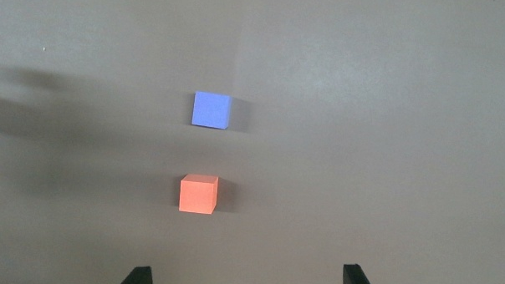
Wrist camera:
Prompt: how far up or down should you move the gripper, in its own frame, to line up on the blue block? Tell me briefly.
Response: Just 95 millimetres up.

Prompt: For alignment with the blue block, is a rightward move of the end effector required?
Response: No.

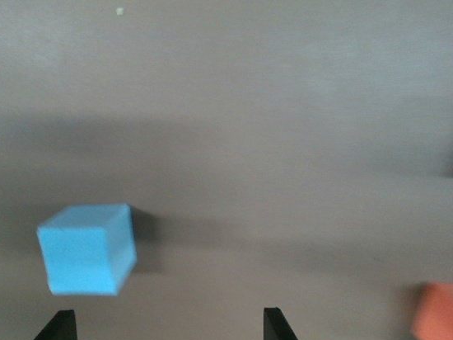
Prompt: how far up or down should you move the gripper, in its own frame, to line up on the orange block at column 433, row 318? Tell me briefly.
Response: Just 60 millimetres down.

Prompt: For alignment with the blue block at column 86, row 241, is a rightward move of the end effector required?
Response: No.

